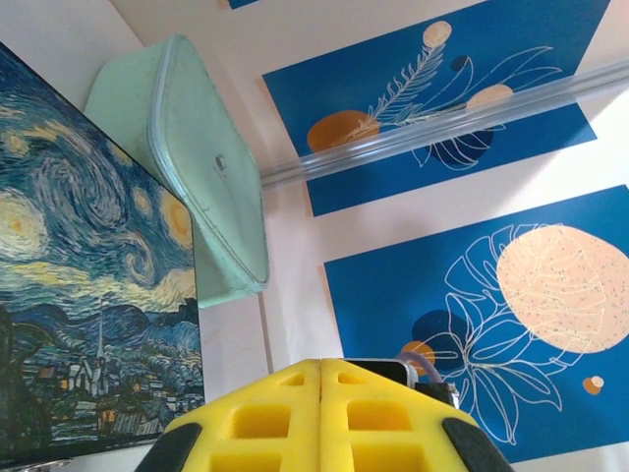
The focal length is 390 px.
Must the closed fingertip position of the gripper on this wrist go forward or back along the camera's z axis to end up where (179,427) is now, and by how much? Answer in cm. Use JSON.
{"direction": "back", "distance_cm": 3.1}

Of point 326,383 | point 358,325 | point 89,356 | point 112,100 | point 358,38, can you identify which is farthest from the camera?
point 358,325

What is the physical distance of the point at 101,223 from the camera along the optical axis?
209mm

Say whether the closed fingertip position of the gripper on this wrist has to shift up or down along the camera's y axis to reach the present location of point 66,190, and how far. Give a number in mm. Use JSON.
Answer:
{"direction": "up", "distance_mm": 57}

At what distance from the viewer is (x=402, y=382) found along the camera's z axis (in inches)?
7.14

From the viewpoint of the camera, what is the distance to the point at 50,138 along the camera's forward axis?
188 mm

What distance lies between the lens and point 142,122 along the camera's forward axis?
310mm

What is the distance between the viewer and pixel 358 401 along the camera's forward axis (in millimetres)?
71

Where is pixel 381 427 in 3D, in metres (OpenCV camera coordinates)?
(0.013, 0.036, 0.073)

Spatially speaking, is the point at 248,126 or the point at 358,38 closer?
the point at 358,38

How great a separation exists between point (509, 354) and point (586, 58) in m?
0.628

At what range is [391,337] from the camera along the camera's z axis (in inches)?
28.79

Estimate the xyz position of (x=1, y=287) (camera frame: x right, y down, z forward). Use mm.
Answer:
(-118, 20, 144)

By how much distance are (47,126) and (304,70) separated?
553 millimetres

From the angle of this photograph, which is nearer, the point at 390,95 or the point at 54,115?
the point at 54,115

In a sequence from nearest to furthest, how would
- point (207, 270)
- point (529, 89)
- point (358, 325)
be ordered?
point (207, 270) < point (358, 325) < point (529, 89)

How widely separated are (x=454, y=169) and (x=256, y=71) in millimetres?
467

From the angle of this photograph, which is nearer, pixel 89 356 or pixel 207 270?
pixel 89 356

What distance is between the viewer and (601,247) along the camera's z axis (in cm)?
72.1

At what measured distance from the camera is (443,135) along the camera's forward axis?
34.37 inches

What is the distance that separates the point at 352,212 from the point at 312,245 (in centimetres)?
11.4

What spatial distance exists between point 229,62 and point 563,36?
62.9cm

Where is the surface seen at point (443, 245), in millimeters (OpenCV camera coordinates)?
(261, 20, 783)

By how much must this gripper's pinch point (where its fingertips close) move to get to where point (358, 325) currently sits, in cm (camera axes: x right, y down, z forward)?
(8.3, 14.1, 65.9)

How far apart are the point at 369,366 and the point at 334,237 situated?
2.130ft

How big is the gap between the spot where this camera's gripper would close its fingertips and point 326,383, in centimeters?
1.8

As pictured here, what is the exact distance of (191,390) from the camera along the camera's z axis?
0.831 ft
